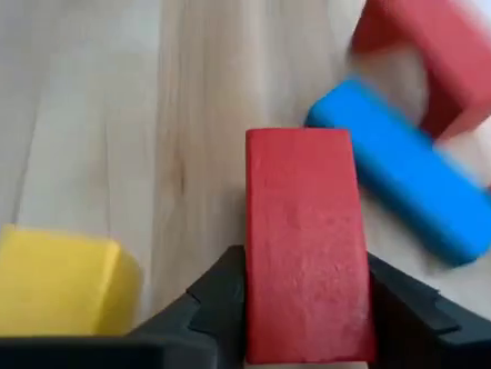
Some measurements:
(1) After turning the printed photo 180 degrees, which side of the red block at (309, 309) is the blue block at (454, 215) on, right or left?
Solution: left
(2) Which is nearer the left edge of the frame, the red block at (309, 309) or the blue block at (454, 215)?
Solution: the red block
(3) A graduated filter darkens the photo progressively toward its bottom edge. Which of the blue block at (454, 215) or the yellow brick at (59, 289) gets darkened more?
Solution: the yellow brick
